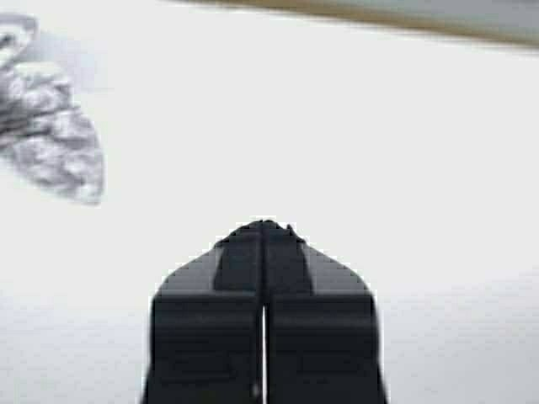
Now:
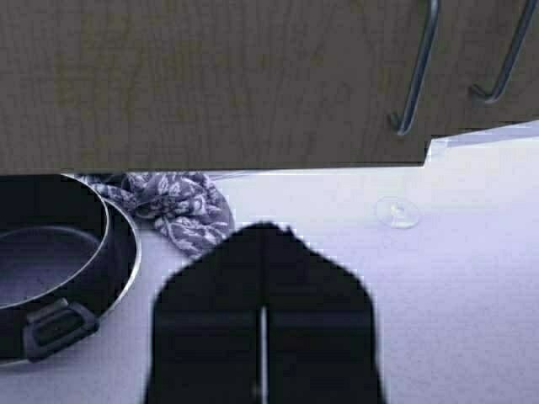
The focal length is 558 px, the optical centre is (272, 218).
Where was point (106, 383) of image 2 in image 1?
out of view
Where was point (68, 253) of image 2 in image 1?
out of view
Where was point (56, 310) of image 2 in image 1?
out of view
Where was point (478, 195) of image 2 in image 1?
[401, 159]
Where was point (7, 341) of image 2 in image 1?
out of view
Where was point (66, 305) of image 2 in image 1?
out of view
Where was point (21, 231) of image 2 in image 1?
out of view
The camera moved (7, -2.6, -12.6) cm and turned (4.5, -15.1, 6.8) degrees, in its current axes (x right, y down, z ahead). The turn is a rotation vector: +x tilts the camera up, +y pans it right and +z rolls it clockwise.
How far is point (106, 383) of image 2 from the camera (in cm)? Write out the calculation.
Same point in image 1: out of view, so can't triangulate
Depth by eye ~ 62.7 cm
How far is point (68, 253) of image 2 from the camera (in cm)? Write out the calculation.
Same point in image 1: out of view, so can't triangulate
Depth by eye ~ 71.0 cm
